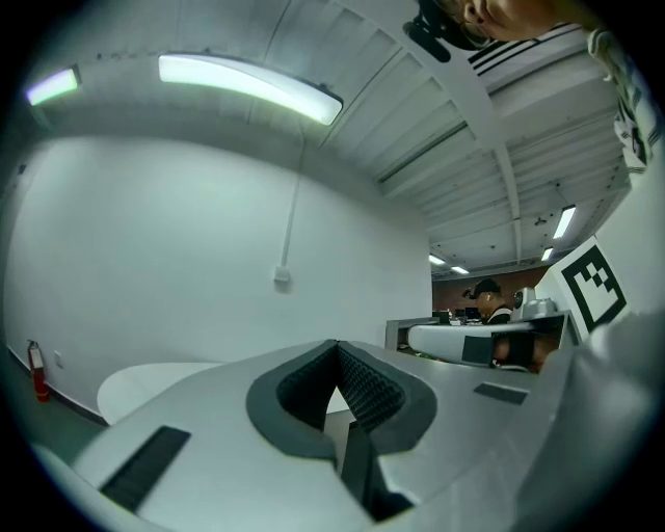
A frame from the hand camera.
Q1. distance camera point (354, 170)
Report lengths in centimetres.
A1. 160.5 centimetres.

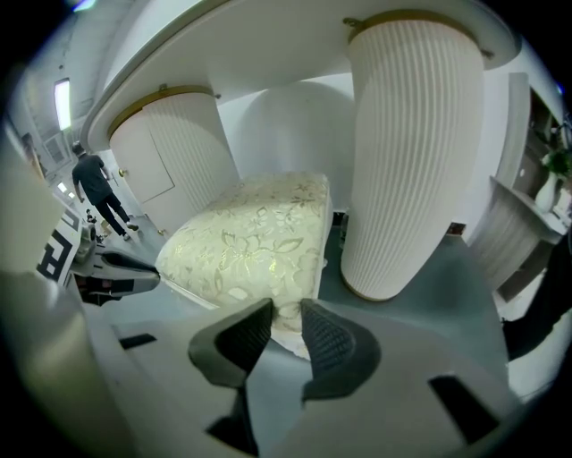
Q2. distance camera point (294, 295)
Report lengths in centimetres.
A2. 11.1 centimetres.

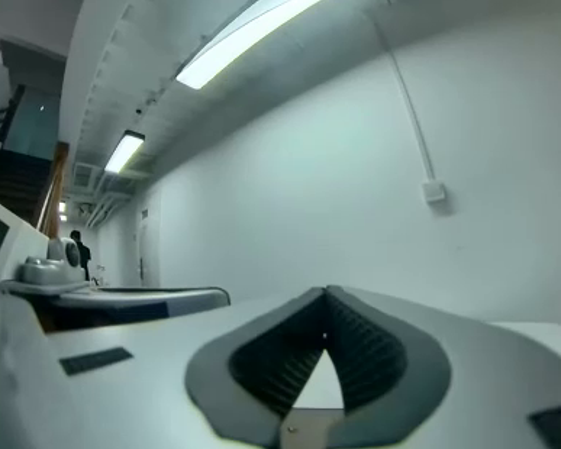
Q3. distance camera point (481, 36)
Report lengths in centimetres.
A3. 63.7 centimetres.

